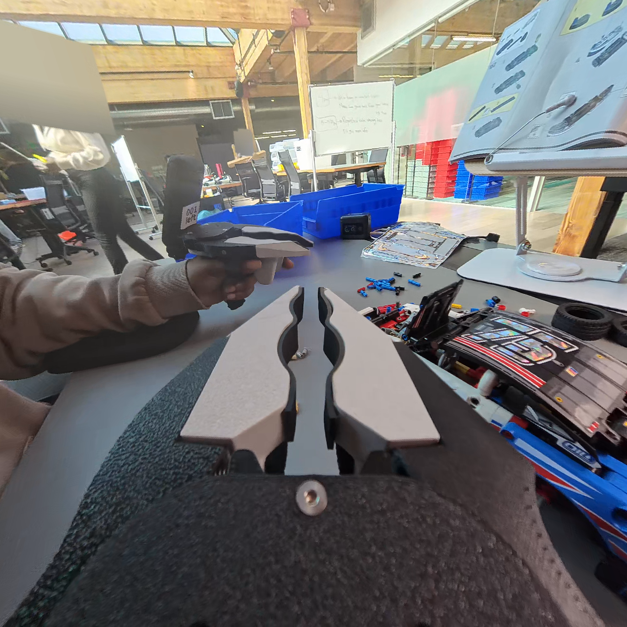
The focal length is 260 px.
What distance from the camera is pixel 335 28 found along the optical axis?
15.765 ft

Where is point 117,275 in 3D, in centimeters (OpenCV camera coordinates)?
(-27.2, -5.3, 36.6)

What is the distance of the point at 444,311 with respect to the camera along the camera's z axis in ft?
0.781

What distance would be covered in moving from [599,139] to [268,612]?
445 mm

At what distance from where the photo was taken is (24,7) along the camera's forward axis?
127.26 inches

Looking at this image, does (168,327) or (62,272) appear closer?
(168,327)

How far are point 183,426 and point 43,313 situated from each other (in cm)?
40.2

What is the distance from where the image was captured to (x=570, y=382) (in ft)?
0.497

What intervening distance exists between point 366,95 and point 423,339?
11.182 feet

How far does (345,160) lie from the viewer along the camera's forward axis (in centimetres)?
485.1

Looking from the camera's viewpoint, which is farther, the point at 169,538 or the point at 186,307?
the point at 186,307

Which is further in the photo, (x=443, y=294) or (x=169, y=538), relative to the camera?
(x=443, y=294)

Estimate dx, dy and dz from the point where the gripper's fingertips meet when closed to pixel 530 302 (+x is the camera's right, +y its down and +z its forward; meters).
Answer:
(0.283, 0.000, 0.190)

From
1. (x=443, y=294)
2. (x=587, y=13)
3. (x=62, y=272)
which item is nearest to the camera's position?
(x=443, y=294)

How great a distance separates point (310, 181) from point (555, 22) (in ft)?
12.357

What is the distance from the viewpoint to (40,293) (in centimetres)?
32.7

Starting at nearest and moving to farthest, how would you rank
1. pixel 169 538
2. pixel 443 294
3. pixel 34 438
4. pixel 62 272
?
1. pixel 169 538
2. pixel 443 294
3. pixel 34 438
4. pixel 62 272

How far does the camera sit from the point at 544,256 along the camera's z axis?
1.456 ft

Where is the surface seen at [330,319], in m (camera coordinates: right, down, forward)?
(0.007, 0.002, 0.106)

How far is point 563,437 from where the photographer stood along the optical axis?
0.134 meters

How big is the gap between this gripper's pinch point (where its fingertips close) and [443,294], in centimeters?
12.4

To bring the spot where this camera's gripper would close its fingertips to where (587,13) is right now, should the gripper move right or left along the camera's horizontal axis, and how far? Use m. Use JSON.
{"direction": "right", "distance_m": 0.322}

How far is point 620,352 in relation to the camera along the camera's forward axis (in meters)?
0.252

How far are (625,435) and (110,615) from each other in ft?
0.684

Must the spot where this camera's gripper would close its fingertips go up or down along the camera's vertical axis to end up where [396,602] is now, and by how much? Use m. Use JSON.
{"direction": "down", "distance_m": 0.057}

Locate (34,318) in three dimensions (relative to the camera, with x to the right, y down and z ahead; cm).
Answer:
(-34.5, 0.7, 32.5)

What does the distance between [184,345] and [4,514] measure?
0.200m
